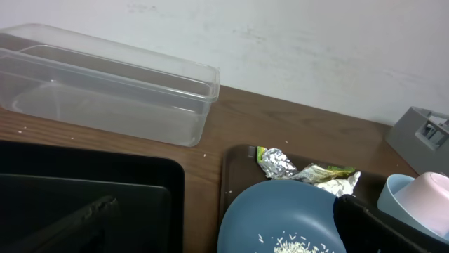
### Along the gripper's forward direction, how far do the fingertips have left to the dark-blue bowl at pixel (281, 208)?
That'd be 14.6 cm.

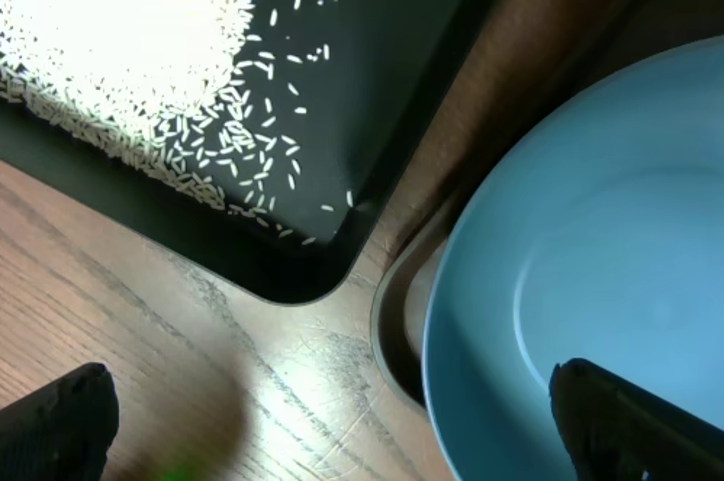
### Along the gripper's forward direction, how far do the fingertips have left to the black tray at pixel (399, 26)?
That'd be 13.0 cm.

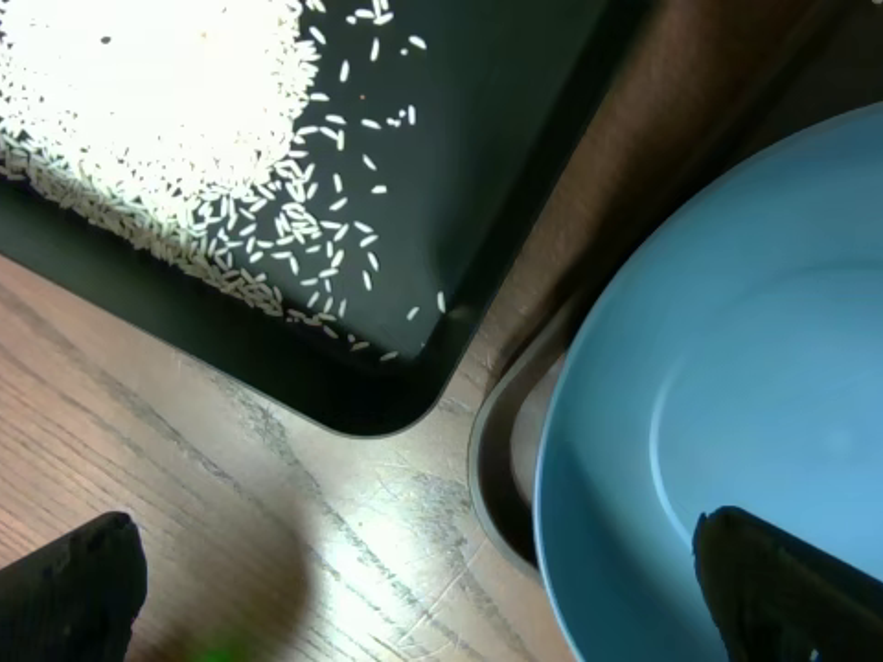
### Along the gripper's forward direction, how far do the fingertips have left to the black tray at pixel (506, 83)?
That'd be 12.9 cm.

